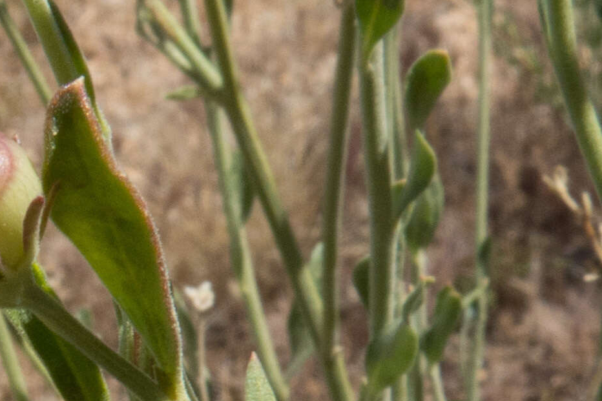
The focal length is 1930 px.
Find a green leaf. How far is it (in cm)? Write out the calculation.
Location: (109, 224)
Opposite edges: (53, 95), (179, 385)
Apparent span = √((179 - 53)² + (385 - 95)²) = 316 px
Real span ≈ 1.4 cm
Depth = focal length · real span / apparent span = 1930 · 1.4 / 316 = 8.6 cm
